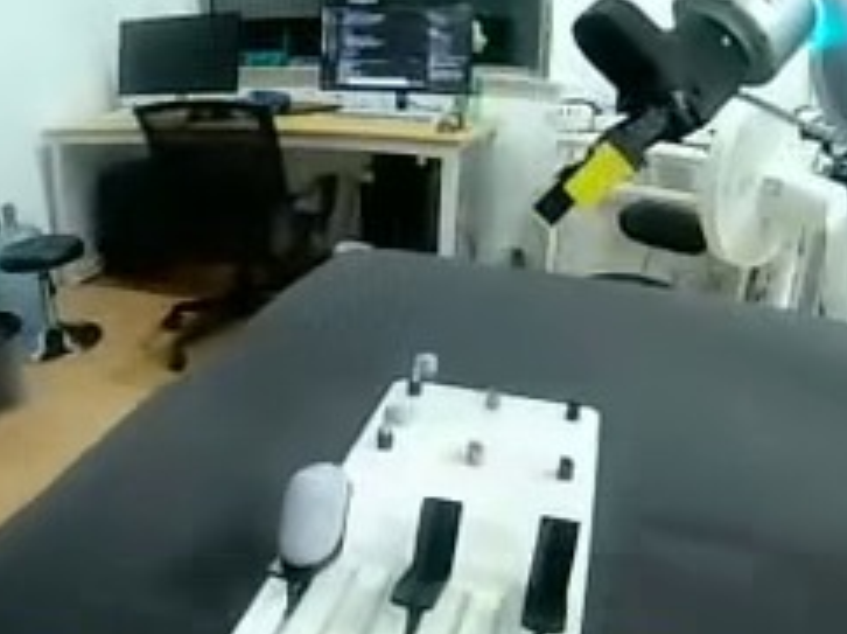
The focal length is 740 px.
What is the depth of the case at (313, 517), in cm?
35.7
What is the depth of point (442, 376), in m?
0.597
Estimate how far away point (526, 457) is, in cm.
47.0
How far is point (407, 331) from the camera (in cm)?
68.1
